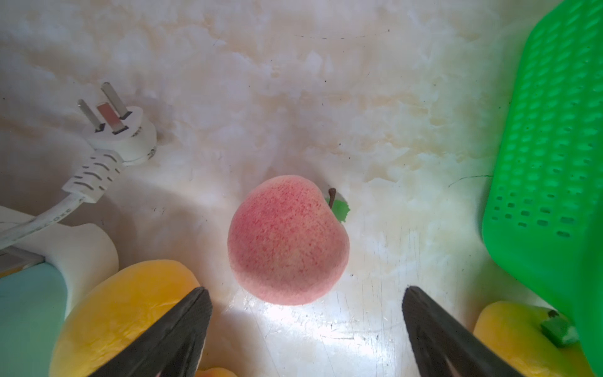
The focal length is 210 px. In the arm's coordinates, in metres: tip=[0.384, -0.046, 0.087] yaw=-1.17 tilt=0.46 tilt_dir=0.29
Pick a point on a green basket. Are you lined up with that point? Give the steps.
Green basket: pixel (541, 238)
Going straight down, the gripper lands at: (303, 291)
Offset right in the picture ≈ 0.137 m
Offset up in the picture ≈ 0.018 m
Picture right, in the arm's axes = (cos(yaw), sin(yaw)) = (cos(-1.17), sin(-1.17)) = (0.390, -0.921)
Picture up, in the arm's axes = (-sin(yaw), cos(yaw)) = (0.921, 0.390)
Move = offset right · picture right + offset up · picture up = 0.137 · (0.390, -0.921) + 0.018 · (0.921, 0.390) = (0.070, -0.119) m
Target = tip + move = (0.384, -0.046) + (0.070, -0.119) = (0.454, -0.165) m
Length of the move = √(0.070² + (-0.119)²) = 0.138 m
Lined up (within 0.02 m)? 0.138 ≥ 0.02, so no
